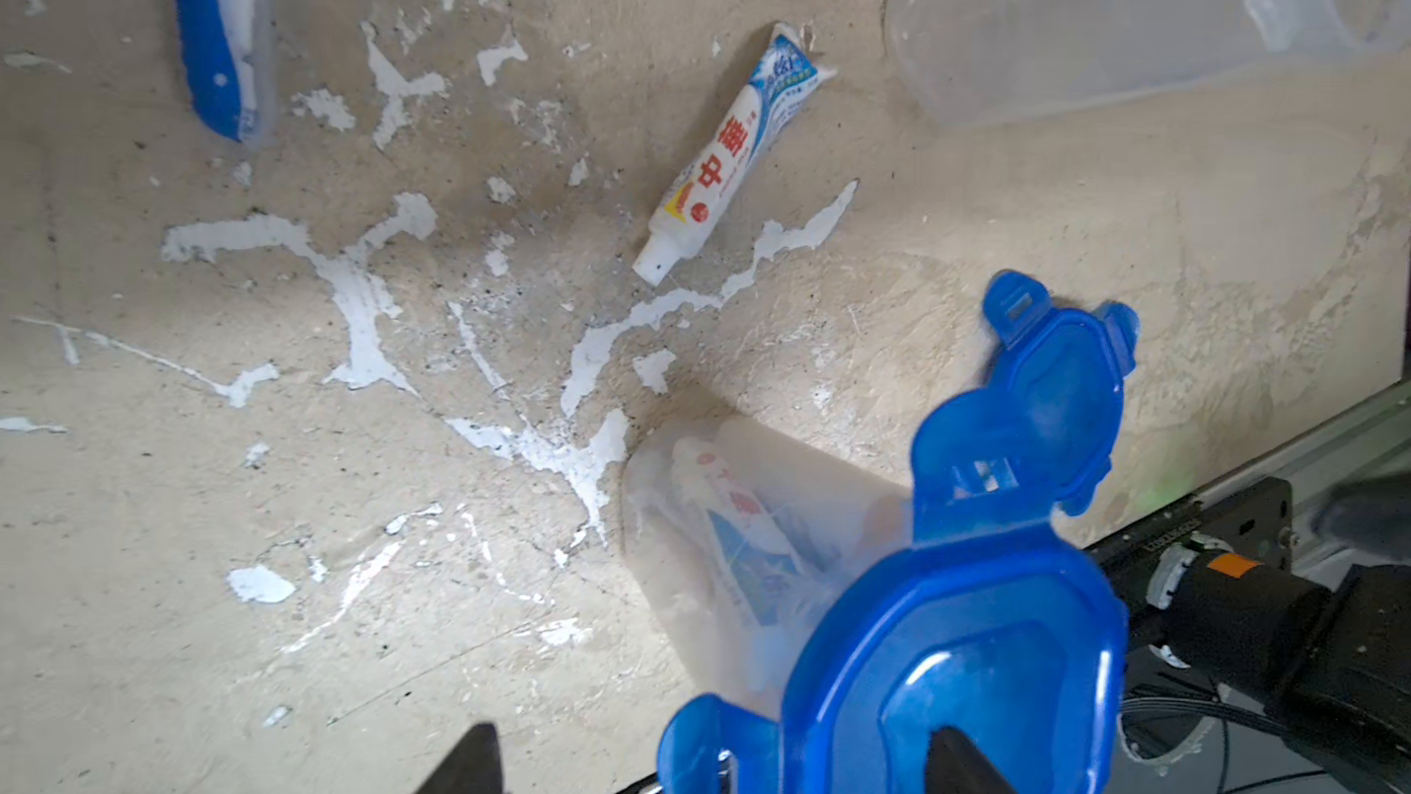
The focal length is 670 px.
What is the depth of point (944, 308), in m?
0.293
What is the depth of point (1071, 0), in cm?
18.9
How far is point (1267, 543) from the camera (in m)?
0.404
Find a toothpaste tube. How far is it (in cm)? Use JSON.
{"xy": [781, 84], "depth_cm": 23.4}
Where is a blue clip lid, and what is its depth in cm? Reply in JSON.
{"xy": [979, 635], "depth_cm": 12.4}
